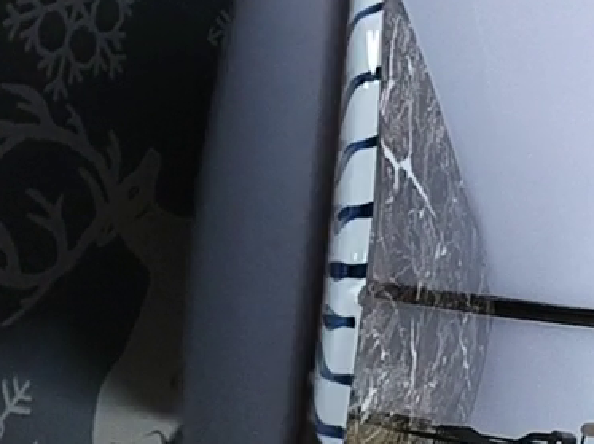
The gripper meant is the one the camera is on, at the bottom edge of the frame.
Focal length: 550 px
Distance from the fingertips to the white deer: 2 inches.
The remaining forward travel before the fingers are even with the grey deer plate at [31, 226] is 1 inch.
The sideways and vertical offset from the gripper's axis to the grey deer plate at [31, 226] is 2 inches left and 1 inch up.
